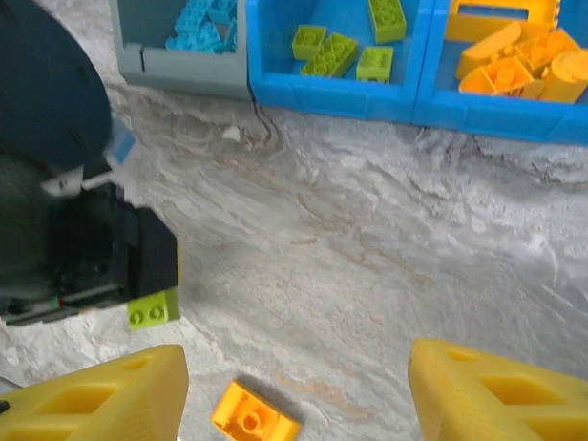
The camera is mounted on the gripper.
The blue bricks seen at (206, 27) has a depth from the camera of 0.437m.
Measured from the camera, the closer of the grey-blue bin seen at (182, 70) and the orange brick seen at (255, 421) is the orange brick.
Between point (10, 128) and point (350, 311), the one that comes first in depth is point (10, 128).
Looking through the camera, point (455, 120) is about 0.319m away.
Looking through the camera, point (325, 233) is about 0.335m away.
